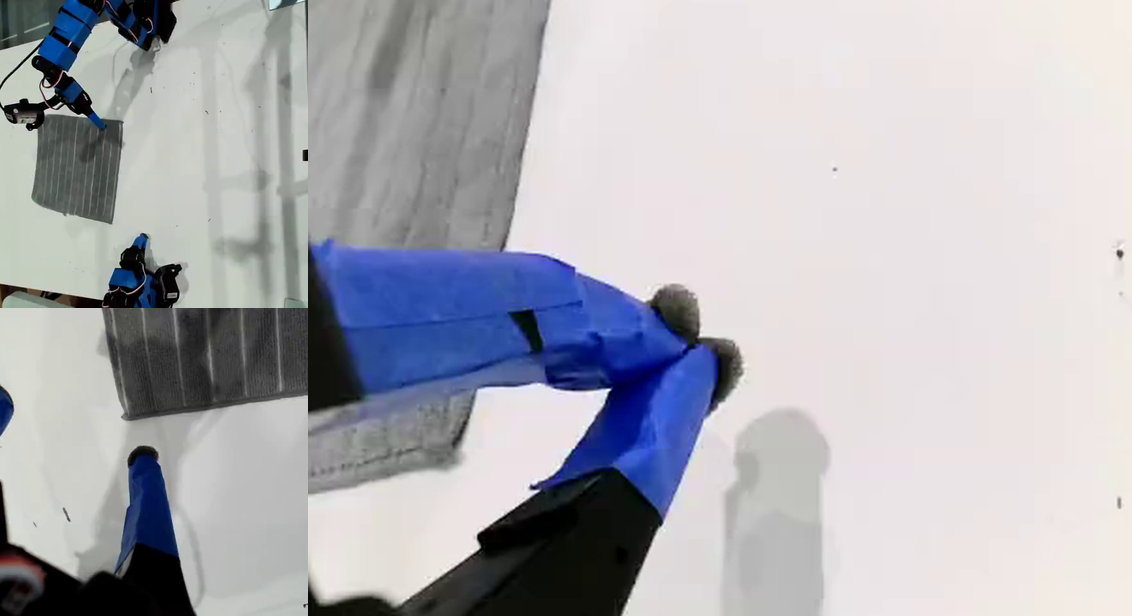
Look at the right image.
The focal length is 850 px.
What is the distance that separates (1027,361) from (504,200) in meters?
0.18

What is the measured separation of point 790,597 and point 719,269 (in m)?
0.07

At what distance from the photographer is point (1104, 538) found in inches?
4.62

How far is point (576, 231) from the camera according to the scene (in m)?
0.24

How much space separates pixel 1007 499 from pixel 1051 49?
79 millimetres

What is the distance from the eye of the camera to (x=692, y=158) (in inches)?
8.29

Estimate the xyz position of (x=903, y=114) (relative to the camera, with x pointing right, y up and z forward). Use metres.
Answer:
(0.037, 0.039, 0.167)

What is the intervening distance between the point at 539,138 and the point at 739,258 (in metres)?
0.11

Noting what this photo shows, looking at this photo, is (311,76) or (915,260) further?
(311,76)

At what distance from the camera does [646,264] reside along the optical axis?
0.21 meters

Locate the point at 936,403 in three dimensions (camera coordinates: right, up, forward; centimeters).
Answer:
(3.7, -1.6, 14.2)

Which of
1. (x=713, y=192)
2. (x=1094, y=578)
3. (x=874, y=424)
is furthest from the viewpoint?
(x=713, y=192)

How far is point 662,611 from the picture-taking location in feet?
0.57

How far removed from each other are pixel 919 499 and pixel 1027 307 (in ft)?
0.12

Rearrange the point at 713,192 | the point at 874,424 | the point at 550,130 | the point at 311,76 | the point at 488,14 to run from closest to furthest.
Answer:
the point at 874,424, the point at 713,192, the point at 550,130, the point at 488,14, the point at 311,76

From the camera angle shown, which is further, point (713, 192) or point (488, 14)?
point (488, 14)

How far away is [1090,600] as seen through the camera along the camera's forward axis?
11.6cm

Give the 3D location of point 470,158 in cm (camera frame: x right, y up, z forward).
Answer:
(-8.5, 5.2, 29.6)

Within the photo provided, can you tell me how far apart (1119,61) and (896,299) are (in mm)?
55

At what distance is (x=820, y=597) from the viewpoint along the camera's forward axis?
5.80 inches

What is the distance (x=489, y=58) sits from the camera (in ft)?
1.03

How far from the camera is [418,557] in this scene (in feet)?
0.79
